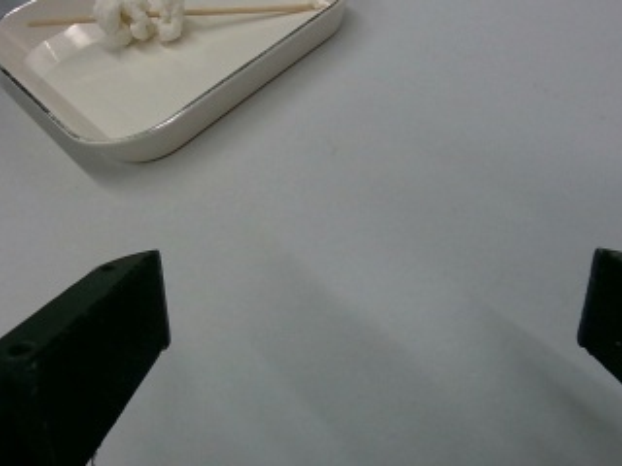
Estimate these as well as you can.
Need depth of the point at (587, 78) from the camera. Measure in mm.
That's 162mm.
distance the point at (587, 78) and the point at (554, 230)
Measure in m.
Around 0.078m.
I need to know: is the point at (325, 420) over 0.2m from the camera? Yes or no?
no
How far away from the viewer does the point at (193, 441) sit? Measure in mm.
Somewhere near 112mm.
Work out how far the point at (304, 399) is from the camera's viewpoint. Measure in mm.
The depth is 113mm.
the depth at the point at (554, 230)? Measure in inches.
I'd estimate 5.0in.
